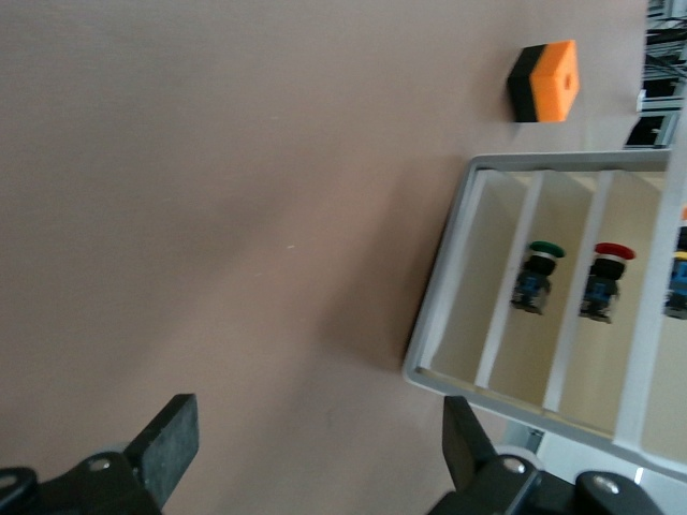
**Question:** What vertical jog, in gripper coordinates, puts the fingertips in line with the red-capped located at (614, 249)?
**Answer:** You'd move 5.2 cm up.

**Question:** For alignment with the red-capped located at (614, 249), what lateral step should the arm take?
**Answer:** It comes to 28.3 cm to the right.

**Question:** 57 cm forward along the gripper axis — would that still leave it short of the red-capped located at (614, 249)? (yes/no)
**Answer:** No

